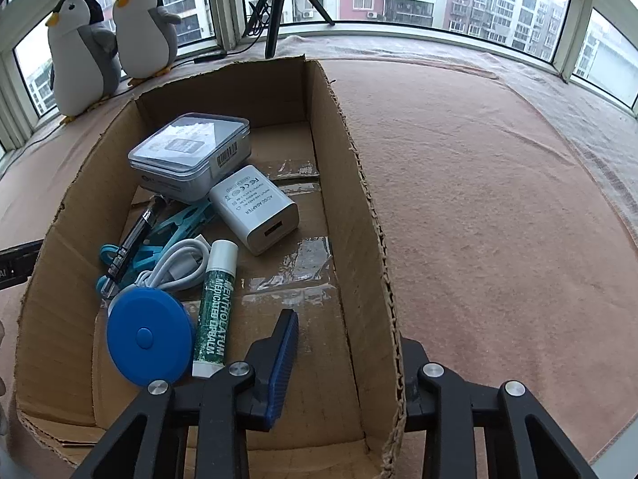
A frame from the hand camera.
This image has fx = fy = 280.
**The round blue tape at pixel (148, 338) is where the cardboard box at pixel (360, 187) has to end up. Which way does it move, left or right?**
left

**If the robot picked up the white charger at pixel (256, 215), which horizontal direction would it need to carry it to reach the cardboard box at pixel (360, 187)?**
right

**is the white charger at pixel (256, 215) narrow enough for a gripper opening of 2 inches? (Y/N)**
Y.

**Which lateral direction should the lip balm tube at pixel (216, 311) be displaced in so that it is horizontally centred in the frame, the camera remaining stationary?**
right

**Down or up in the picture: which way must the round blue tape at pixel (148, 338) go to end up at the white charger at pixel (256, 215)?**
up

**Relative to the photo, should the round blue tape at pixel (148, 338) be pushed down or up so it arrives at the cardboard box at pixel (360, 187)?**
up

